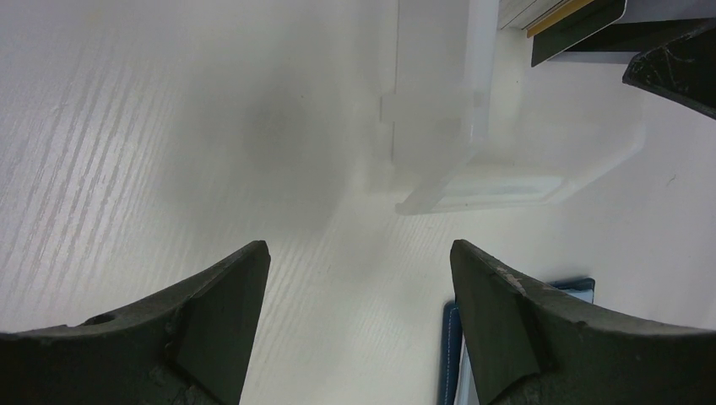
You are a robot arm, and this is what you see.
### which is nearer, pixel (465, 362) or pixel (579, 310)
Looks like pixel (579, 310).

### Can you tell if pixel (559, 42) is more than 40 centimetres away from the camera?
No

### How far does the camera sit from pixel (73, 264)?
The depth is 16.2 centimetres.

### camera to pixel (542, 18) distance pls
Depth: 21.4 centimetres.

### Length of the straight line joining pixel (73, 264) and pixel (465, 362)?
roughly 24.1 centimetres

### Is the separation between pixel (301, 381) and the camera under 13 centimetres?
No

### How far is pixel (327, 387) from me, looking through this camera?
The depth is 22.9 centimetres.

